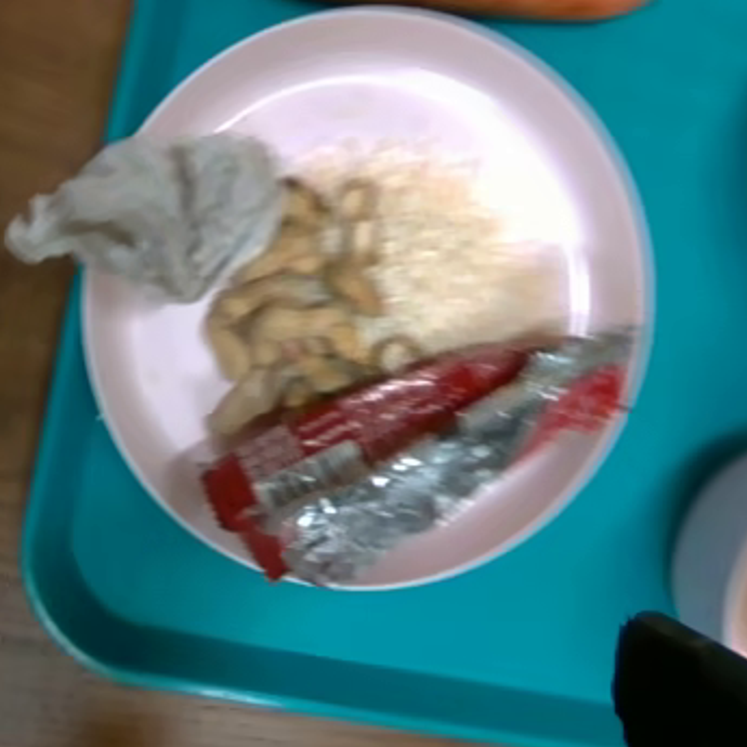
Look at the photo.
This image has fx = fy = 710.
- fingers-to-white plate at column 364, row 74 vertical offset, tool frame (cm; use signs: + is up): 6.4
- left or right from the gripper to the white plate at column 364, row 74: right
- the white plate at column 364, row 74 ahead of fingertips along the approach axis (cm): 17.9
